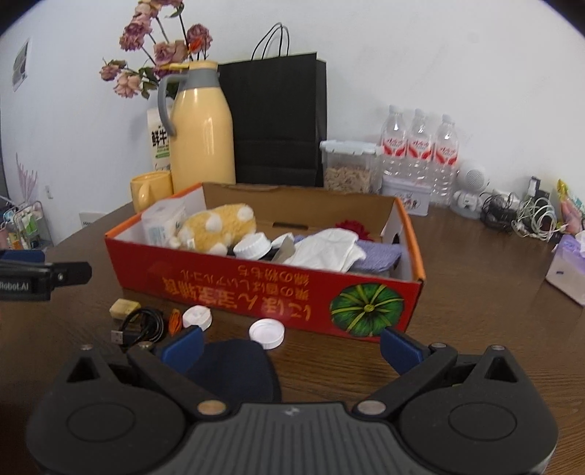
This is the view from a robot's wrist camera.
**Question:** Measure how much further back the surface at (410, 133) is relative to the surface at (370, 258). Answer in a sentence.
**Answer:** It's 29.1 centimetres farther away.

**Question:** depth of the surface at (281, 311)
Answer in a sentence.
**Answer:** The camera is 23.6 centimetres from the surface at (281, 311).

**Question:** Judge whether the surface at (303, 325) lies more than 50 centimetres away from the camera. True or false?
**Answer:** False.

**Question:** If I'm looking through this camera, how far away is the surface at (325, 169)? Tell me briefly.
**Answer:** Around 54.8 centimetres.

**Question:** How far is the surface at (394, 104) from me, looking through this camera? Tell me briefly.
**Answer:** Looks like 53.4 centimetres.

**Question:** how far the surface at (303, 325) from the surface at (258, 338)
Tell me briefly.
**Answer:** Just about 4.2 centimetres.

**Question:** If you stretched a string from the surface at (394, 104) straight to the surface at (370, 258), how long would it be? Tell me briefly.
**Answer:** Roughly 50.7 centimetres in a straight line.

